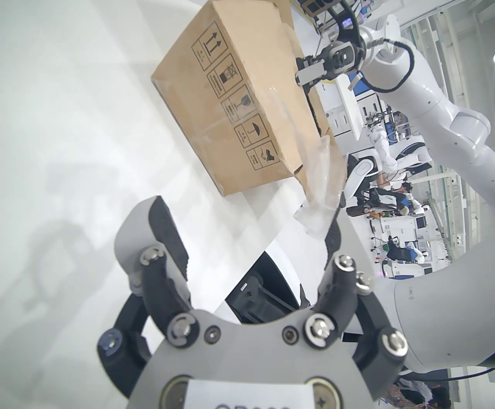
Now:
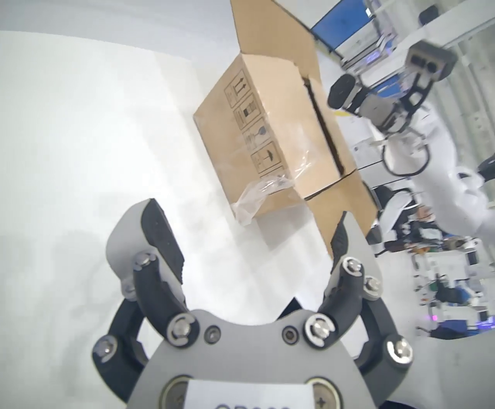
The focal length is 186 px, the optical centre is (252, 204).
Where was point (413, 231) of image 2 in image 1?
[372, 197]
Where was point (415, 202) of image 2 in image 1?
[376, 169]
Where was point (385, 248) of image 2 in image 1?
[347, 213]
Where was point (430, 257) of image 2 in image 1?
[385, 222]
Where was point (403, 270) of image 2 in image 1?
[362, 233]
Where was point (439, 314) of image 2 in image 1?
[390, 270]
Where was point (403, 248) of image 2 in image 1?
[363, 212]
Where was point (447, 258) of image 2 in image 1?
[399, 222]
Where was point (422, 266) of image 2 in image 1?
[377, 229]
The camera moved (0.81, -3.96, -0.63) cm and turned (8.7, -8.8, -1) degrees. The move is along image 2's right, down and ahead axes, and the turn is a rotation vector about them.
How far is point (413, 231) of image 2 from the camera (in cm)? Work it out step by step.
Match in image 1: (372, 197)
Lens distortion: too large to triangulate
Depth by eye ≈ 222.3 cm
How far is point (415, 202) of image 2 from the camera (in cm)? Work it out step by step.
Match in image 1: (376, 169)
Lens distortion: too large to triangulate
Depth by eye ≈ 168.7 cm
